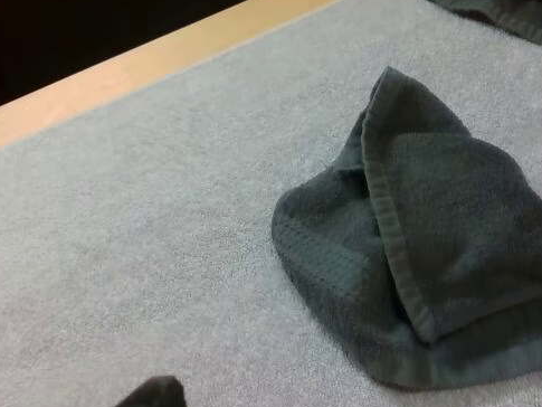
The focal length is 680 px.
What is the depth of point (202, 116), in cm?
55.8
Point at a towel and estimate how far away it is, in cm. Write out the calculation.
Pixel: (446, 257)
Edge pixels: (369, 376), (512, 158)
Apparent span = √((512 - 369)² + (376 - 158)²) = 261 px
Real span ≈ 15.6 cm
Distance from the camera = focal length · real span / apparent span = 680 · 15.6 / 261 = 40.6 cm
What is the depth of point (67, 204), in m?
0.528
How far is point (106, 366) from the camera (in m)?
0.444
